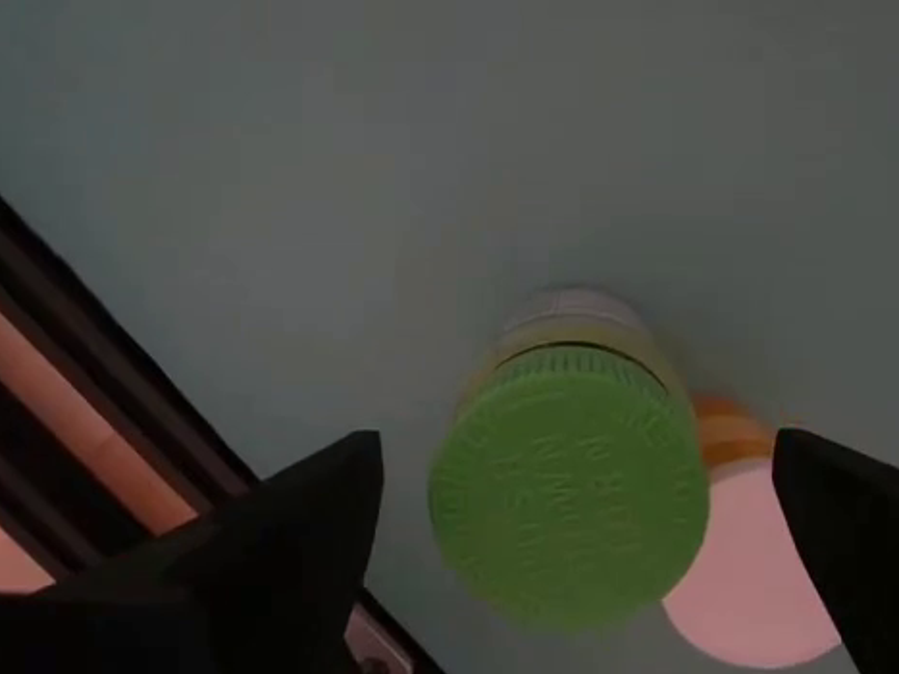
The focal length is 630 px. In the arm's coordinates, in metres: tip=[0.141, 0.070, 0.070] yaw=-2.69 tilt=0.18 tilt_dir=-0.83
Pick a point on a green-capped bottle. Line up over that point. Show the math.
Green-capped bottle: at (570, 484)
Spot straight below the gripper: (581, 461)
Gap right in the image ≈ -0.002 m
Gap up in the image ≈ 0.000 m
Image right, in the arm's axes = (cos(yaw), sin(yaw)) = (cos(-2.69), sin(-2.69)) = (-0.900, -0.436)
Image up, in the arm's axes = (-sin(yaw), cos(yaw)) = (0.436, -0.900)
Move = gap right × image right + gap up × image up = -0.002 × (-0.900, -0.436) + 0.000 × (0.436, -0.900) = (0.002, 0.001) m
Target = tip + move = (0.141, 0.070) + (0.002, 0.001) = (0.143, 0.071) m
Distance to move = √(0.002² + 0.001²) = 0.002 m
Lined up before moving (within 0.02 m)? 0.002 < 0.02, so yes
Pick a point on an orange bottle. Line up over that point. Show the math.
Orange bottle: at (740, 561)
Spot straight below the gripper: (581, 461)
Gap right in the image ≈ 0.037 m
Gap up in the image ≈ -0.030 m
Image right, in the arm's axes = (cos(yaw), sin(yaw)) = (cos(-2.69), sin(-2.69)) = (-0.900, -0.436)
Image up, in the arm's axes = (-sin(yaw), cos(yaw)) = (0.436, -0.900)
Move = gap right × image right + gap up × image up = 0.037 × (-0.900, -0.436) + (-0.030) × (0.436, -0.900) = (-0.046, 0.011) m
Target = tip + move = (0.141, 0.070) + (-0.046, 0.011) = (0.095, 0.081) m
Distance to move = √((-0.046)² + 0.011²) = 0.047 m
Lined up before moving (within 0.02 m)? 0.047 ≥ 0.02, so no
